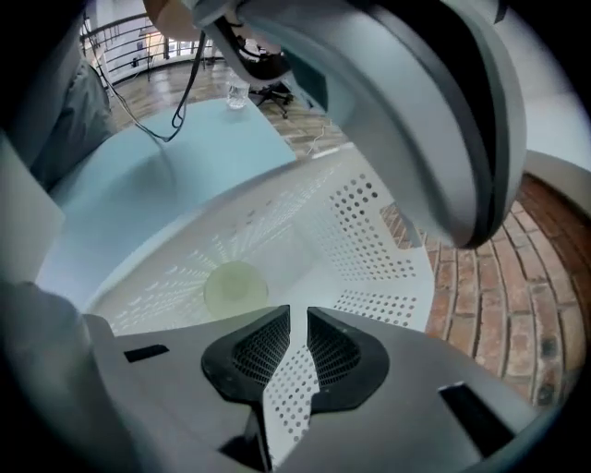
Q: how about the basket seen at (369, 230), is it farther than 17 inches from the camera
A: no
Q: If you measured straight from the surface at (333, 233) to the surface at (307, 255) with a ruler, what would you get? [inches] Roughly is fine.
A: The 3D distance between the surface at (333, 233) and the surface at (307, 255) comes to 3 inches.
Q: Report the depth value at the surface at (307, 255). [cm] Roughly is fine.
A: The distance from the camera to the surface at (307, 255) is 32 centimeters.
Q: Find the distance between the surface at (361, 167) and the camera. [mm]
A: The surface at (361, 167) sits 165 millimeters from the camera.
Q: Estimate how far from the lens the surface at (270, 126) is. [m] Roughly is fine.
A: From the lens, the surface at (270, 126) is about 0.36 meters away.
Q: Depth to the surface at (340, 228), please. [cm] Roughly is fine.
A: Along the camera's viewing axis, the surface at (340, 228) is 25 centimeters out.
